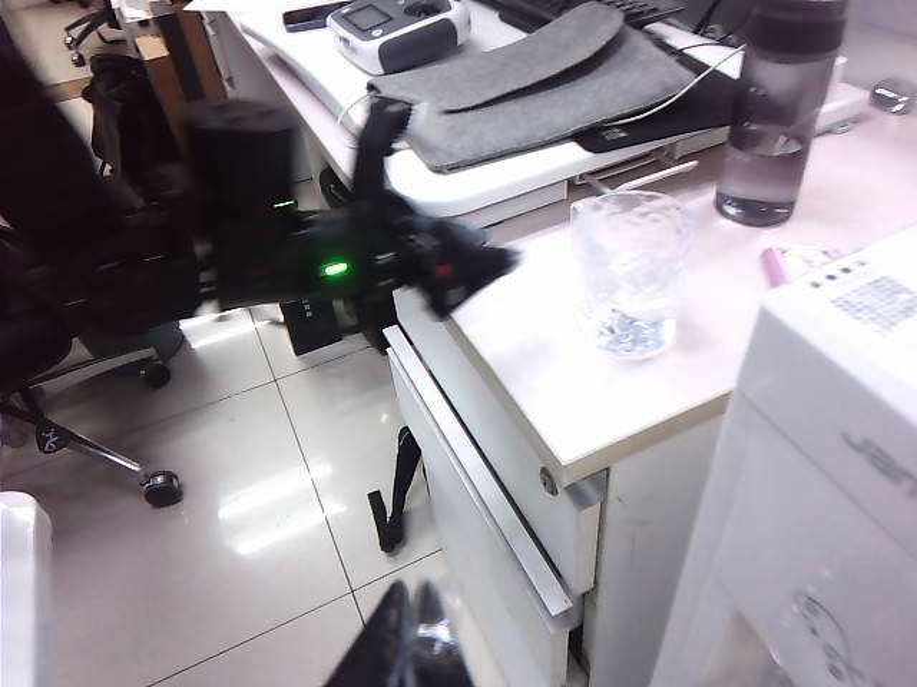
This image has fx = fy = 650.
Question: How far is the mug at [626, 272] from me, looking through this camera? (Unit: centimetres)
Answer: 43.4 centimetres

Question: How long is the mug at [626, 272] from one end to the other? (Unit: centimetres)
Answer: 12.4 centimetres

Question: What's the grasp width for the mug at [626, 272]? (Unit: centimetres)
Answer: 7.1 centimetres

